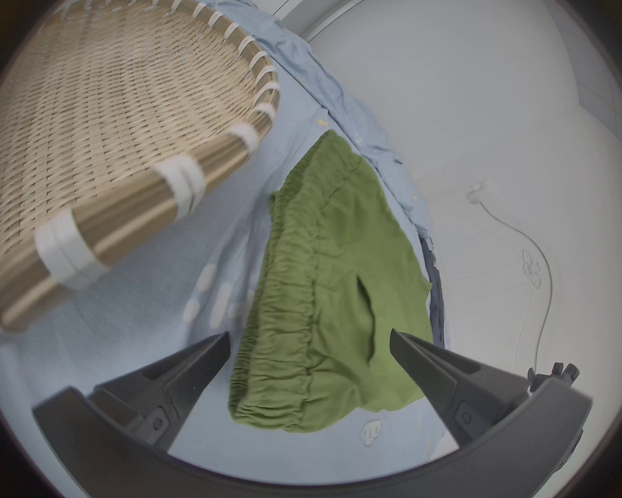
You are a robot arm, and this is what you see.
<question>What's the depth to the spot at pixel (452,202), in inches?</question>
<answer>about 41.0 inches</answer>
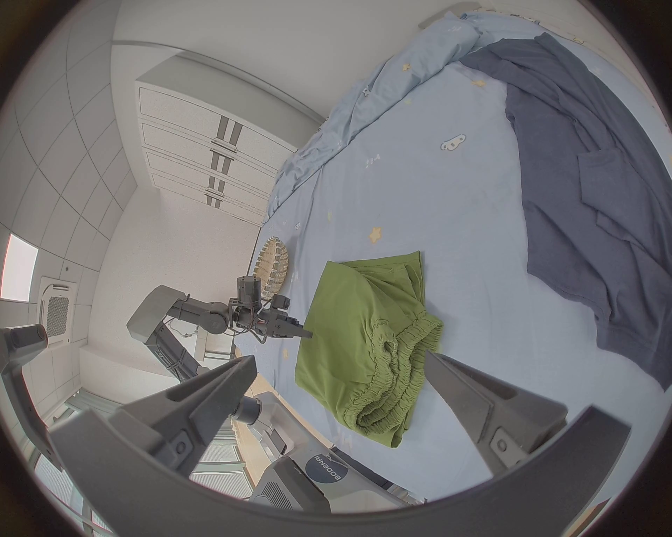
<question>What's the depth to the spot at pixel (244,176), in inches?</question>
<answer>about 61.9 inches</answer>
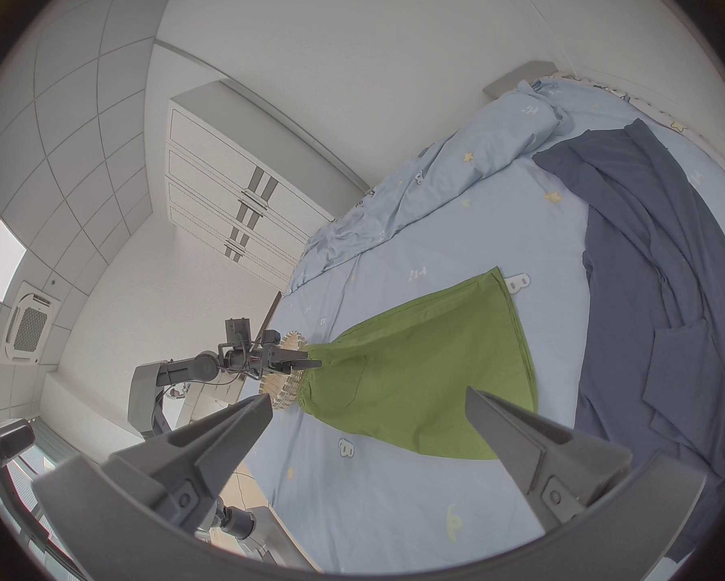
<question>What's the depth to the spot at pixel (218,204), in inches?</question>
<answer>about 60.6 inches</answer>
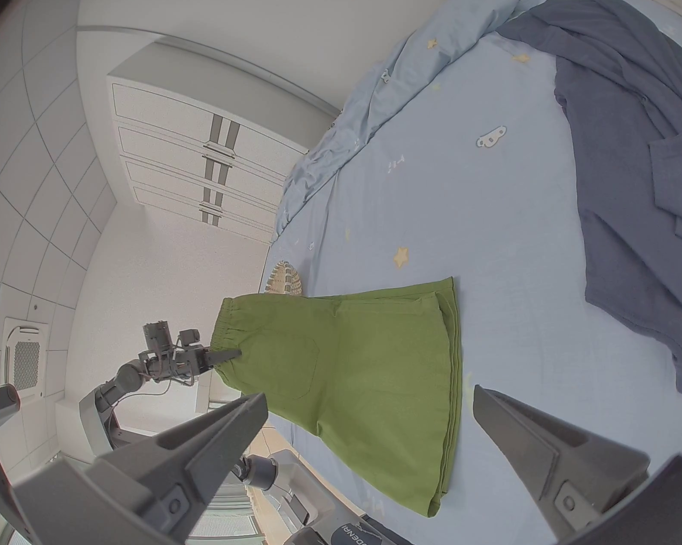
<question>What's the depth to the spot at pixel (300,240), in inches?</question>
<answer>about 35.3 inches</answer>
